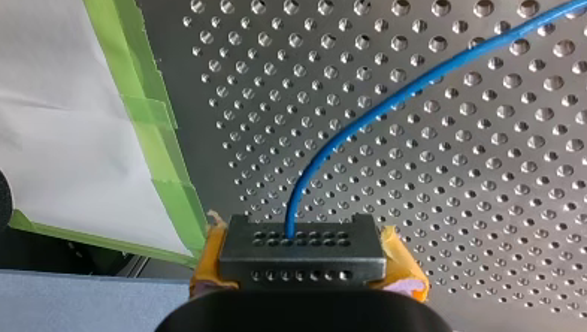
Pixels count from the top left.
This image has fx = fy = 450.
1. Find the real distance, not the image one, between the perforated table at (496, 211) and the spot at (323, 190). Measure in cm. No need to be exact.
They're about 12 centimeters apart.
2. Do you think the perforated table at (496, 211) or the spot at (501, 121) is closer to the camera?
The spot at (501, 121) is nearer the lens.
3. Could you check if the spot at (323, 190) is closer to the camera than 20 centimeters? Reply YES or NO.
NO.
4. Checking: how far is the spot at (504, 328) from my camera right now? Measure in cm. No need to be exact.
Depth: 40 centimeters.
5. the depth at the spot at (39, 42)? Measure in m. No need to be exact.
It's 0.35 meters away.
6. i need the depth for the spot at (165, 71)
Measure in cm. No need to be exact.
That's 32 centimeters.
